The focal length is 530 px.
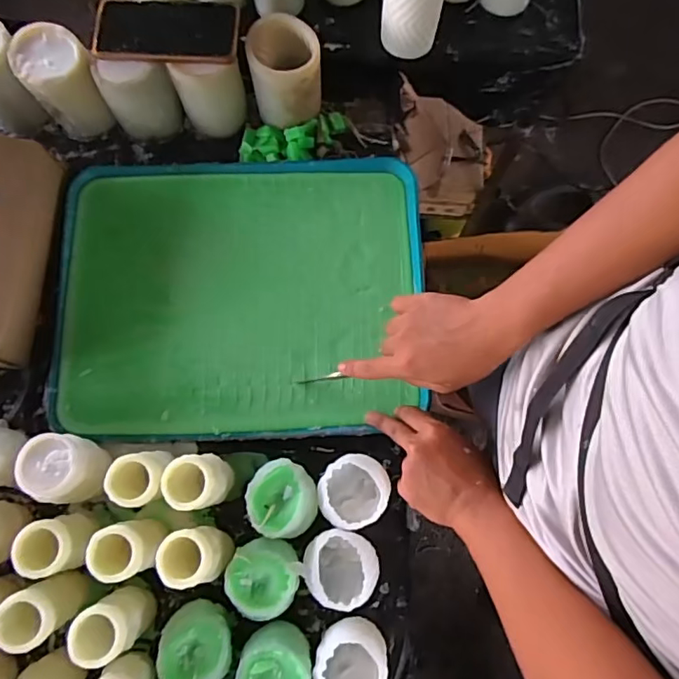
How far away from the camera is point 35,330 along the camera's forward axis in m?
0.635

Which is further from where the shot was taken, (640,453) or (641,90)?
(641,90)

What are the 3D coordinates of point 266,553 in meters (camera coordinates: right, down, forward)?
(-0.073, 0.215, 0.533)

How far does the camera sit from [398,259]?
0.648 metres

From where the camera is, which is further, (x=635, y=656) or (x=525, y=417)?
(x=525, y=417)

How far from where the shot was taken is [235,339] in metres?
0.635

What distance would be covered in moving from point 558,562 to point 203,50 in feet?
2.034

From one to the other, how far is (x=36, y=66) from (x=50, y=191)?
13.5cm

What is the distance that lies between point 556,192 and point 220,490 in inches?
48.38

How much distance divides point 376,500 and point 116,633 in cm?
27.3

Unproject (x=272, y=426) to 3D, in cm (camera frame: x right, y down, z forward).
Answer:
(-7.7, 10.0, 60.9)

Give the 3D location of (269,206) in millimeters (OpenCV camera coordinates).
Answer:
(-89, -167, 669)

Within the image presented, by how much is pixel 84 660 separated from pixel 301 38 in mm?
679

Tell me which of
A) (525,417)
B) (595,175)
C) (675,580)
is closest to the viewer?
(675,580)

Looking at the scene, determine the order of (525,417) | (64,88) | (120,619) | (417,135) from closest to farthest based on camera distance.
(525,417), (120,619), (64,88), (417,135)

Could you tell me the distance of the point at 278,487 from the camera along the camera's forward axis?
1.795 ft

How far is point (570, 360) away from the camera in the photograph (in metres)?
0.402

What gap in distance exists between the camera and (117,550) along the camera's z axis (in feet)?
1.661

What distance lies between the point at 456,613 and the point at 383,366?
33.41 inches

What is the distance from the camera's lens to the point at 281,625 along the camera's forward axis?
536 mm

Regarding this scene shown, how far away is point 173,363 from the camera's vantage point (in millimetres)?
625

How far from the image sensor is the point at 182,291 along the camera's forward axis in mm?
646

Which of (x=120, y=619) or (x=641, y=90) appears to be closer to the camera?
(x=120, y=619)
